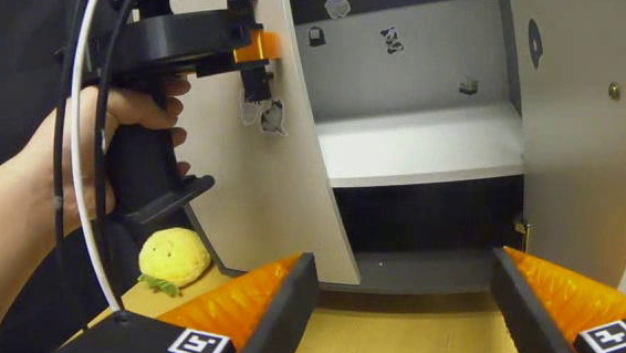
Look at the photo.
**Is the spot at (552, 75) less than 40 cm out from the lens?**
yes

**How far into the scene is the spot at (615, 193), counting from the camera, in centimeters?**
approximately 11.0 cm

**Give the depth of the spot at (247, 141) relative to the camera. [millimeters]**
approximately 445 mm

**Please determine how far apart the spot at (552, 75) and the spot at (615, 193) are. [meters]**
approximately 0.117 m

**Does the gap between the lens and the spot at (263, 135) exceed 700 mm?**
no

